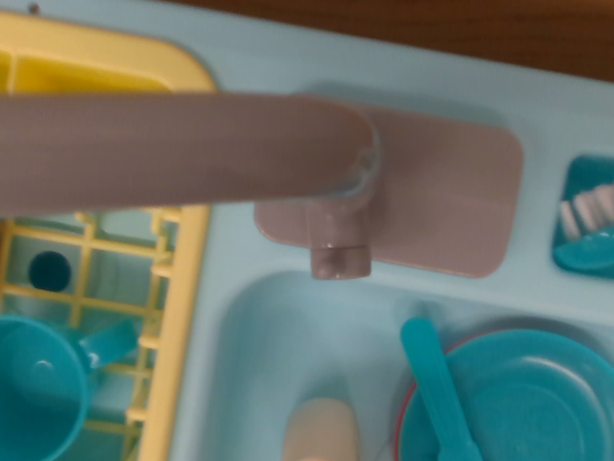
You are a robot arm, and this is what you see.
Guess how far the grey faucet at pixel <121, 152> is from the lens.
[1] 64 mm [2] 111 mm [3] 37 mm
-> 2
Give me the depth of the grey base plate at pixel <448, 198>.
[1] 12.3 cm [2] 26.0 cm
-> 2
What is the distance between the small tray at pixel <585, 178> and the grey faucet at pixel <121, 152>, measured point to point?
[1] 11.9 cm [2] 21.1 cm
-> 2
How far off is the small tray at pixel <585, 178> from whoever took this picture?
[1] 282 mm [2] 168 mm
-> 1
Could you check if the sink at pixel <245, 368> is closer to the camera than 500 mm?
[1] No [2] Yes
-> 2
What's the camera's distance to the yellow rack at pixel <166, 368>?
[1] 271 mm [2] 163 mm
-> 1
